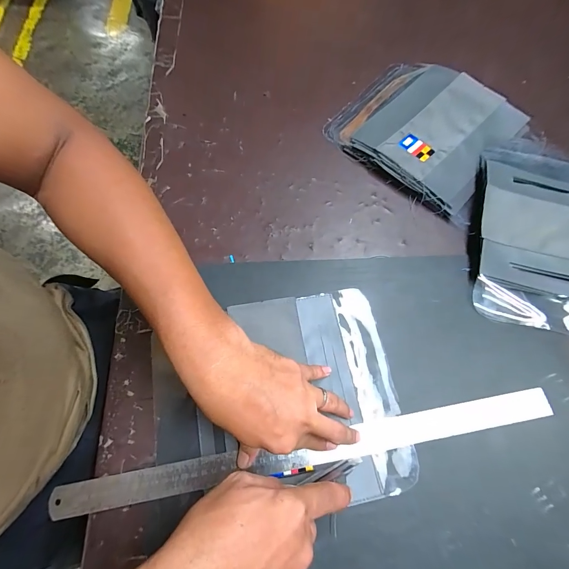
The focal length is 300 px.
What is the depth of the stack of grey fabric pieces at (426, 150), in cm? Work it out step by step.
Edge pixels: (347, 105), (470, 198)
Physical size ≈ 23.7 cm
Apparent size = √((470 − 347)² + (198 − 105)²) = 154 px
Distance from the camera = focal length × physical size ÷ apparent size = 300 × 23.7 ÷ 154 = 46.2 cm
